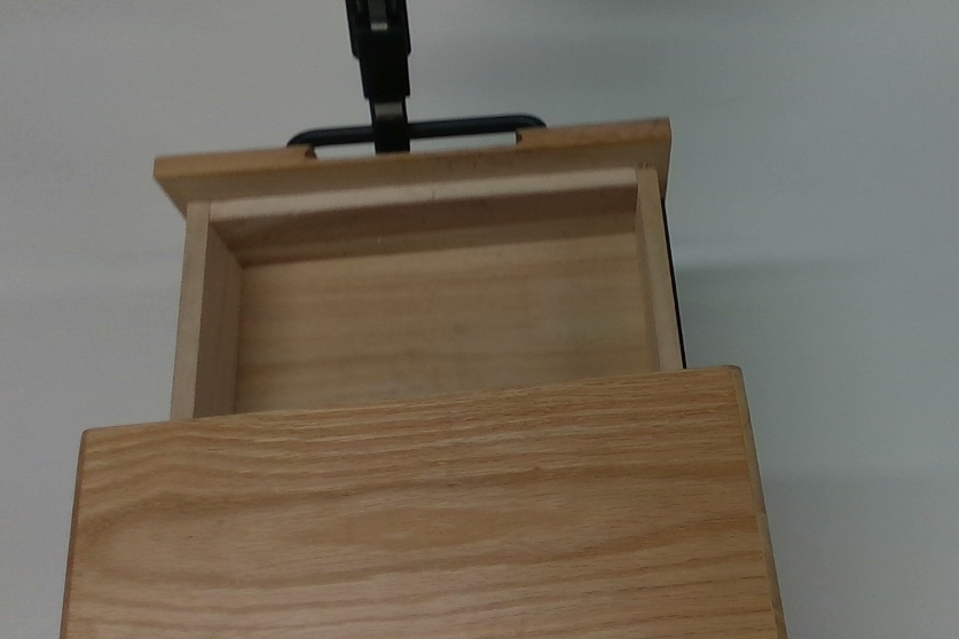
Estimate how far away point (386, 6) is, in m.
0.58
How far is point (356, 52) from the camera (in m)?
0.61
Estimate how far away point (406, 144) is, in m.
0.65
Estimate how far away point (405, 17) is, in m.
0.60
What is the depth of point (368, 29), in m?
0.56
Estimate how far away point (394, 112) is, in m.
0.63
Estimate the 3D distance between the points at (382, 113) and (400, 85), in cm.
3.4
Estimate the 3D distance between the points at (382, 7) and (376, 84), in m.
0.05
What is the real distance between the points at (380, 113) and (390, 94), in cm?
2.3
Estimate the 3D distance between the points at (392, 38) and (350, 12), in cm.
4.8
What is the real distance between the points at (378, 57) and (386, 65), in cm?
0.7
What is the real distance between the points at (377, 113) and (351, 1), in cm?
6.9
